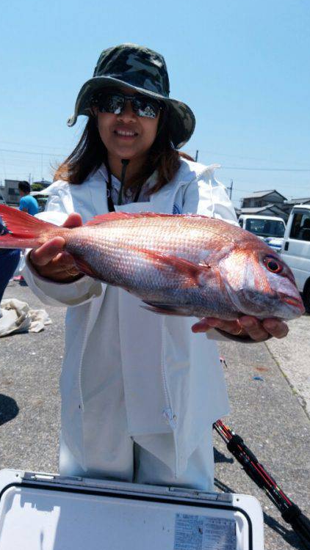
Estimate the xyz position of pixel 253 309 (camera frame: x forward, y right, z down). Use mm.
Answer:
(1332, 305, 108)

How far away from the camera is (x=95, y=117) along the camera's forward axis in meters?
1.99

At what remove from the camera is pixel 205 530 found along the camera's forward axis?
1.63 m

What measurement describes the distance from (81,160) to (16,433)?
2777 mm

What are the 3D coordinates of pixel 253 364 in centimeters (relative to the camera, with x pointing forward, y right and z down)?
(568, 130, 119)

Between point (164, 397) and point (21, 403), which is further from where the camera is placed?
point (21, 403)

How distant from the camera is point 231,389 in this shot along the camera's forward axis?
4.82 m

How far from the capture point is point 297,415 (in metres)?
4.32

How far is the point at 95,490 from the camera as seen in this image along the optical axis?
5.55ft

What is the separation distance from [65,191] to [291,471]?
2.88 m

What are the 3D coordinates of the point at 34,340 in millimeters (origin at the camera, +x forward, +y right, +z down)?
(6104, -1708, 934)

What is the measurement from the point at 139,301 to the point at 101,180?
1.95 ft

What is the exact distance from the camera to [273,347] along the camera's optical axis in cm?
662

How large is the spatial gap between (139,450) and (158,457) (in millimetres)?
153

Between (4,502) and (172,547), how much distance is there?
0.68 metres

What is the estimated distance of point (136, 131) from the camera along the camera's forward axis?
69.8 inches

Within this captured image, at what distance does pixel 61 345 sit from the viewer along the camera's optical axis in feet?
19.4

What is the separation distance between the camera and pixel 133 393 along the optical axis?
1.66 m

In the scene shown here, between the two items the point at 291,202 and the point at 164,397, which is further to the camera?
the point at 291,202

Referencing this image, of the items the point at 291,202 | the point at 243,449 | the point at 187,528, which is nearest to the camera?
the point at 187,528

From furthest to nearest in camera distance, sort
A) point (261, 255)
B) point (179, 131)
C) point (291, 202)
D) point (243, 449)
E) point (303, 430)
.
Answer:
point (291, 202), point (303, 430), point (243, 449), point (179, 131), point (261, 255)

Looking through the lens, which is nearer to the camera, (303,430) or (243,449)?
(243,449)

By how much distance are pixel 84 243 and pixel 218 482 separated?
2.43m
